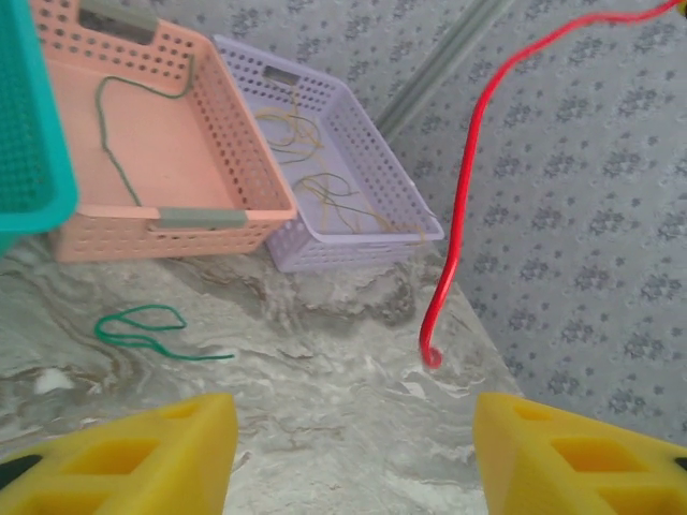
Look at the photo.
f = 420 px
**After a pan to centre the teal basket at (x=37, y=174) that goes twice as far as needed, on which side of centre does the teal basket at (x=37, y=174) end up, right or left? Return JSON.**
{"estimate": "right"}

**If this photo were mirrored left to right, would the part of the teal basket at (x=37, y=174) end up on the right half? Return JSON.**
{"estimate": "yes"}

